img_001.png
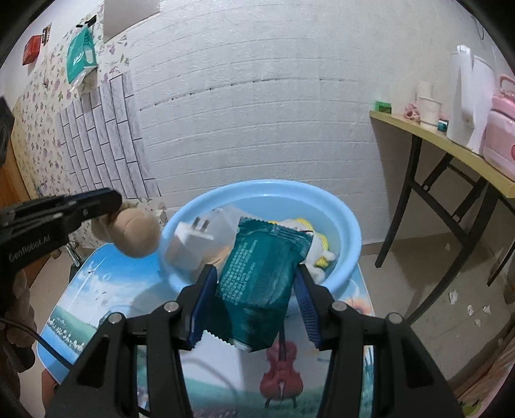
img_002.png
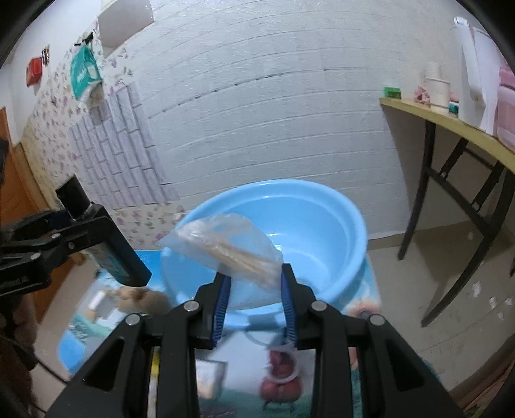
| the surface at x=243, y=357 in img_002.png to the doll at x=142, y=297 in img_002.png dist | 17 centimeters |
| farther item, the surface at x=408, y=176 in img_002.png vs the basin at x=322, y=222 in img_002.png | the surface at x=408, y=176 in img_002.png |
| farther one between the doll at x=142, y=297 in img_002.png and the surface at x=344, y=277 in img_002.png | the doll at x=142, y=297 in img_002.png |
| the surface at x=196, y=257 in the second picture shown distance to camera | 11 centimeters |
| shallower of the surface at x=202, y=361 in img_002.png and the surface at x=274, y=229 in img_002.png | the surface at x=202, y=361 in img_002.png |
